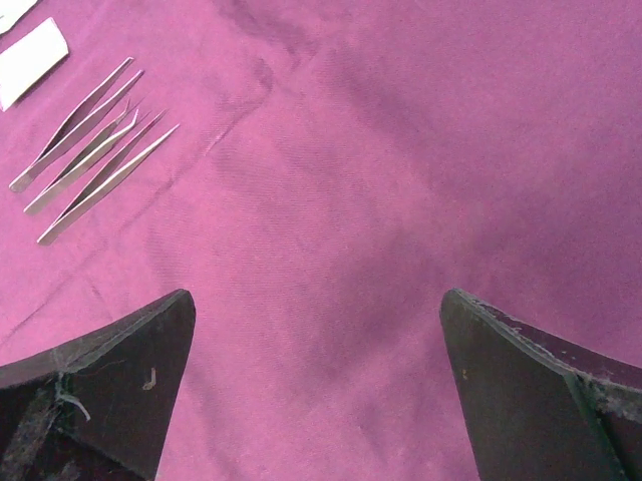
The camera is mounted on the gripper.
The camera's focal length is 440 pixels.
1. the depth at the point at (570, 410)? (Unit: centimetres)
It's roughly 7.3 cm from the lens.
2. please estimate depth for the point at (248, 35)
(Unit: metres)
0.290 m or so.
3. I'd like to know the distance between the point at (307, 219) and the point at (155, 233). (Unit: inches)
Approximately 4.1 in.
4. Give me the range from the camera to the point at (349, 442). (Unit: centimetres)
That's 22.7 cm.
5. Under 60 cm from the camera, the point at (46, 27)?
yes
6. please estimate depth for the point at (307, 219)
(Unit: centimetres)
The camera is 25.5 cm from the point at (307, 219).
